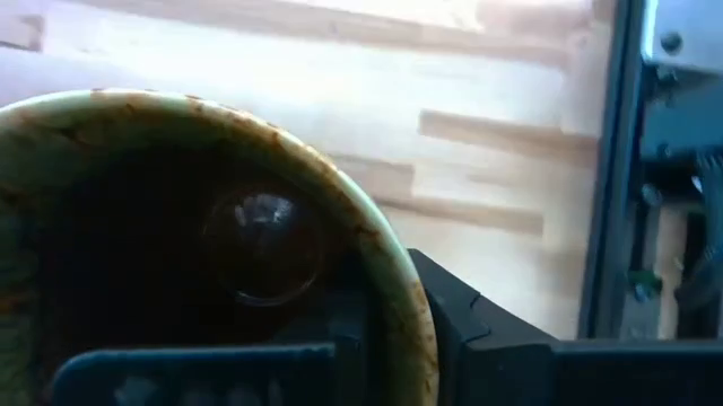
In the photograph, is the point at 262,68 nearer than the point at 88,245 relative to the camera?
No

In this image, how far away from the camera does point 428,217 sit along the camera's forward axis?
7.32 inches

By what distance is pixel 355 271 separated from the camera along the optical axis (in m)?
0.086

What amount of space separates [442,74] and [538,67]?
5.2cm

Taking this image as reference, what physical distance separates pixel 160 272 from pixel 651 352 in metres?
0.143

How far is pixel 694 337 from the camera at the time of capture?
184 millimetres

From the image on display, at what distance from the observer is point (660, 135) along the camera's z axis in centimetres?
14.8

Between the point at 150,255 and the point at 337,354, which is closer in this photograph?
the point at 337,354

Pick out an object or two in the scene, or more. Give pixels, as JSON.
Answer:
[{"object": "medium brown handled mug", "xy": [193, 236]}]

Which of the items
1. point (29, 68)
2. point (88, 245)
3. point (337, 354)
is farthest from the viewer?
point (29, 68)

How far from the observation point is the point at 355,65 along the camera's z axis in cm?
18.3

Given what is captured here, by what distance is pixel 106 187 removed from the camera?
103 mm

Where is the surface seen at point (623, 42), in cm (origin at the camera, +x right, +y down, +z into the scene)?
(13.7, -8.4, 18.9)

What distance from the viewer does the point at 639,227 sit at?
0.170 meters

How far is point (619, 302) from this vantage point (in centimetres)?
16.7

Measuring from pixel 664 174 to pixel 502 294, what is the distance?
91 mm

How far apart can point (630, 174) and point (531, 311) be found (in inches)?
3.21

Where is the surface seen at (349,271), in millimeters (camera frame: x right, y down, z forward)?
(-3, 16, 87)
